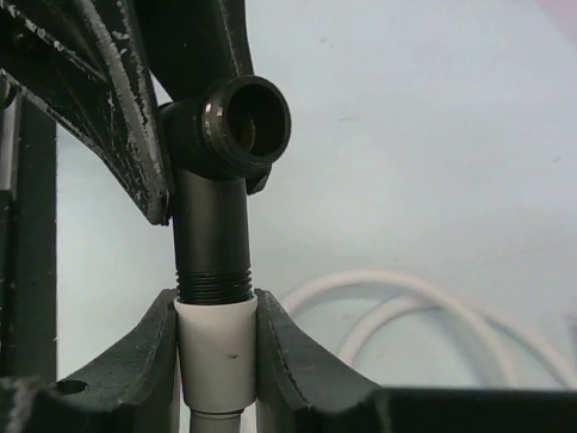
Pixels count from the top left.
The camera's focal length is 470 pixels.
Operator: How far the fingers are from the black fitting located at <212, 215>?
A) 0.2in B) 0.4in C) 1.5in D) 0.8in
Robot: C
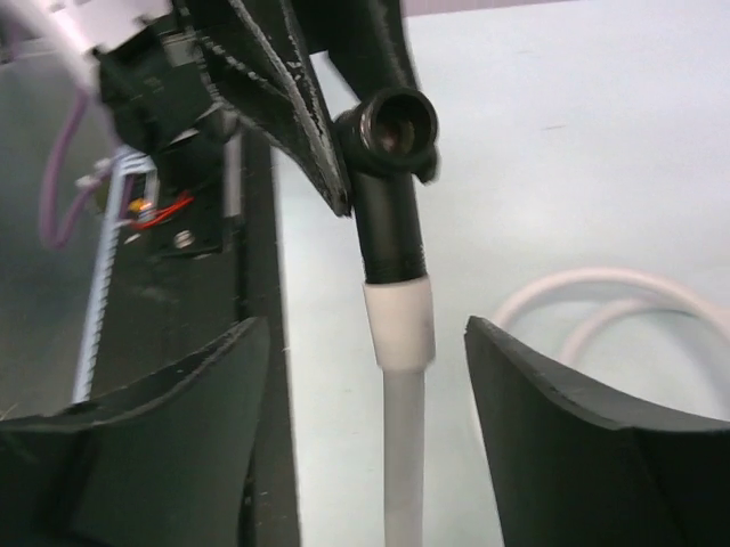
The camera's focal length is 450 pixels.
Operator: How far the fingers are from the white collar located at <399, 320>?
A) 1.7in B) 0.6in C) 1.0in D) 3.0in
Robot: B
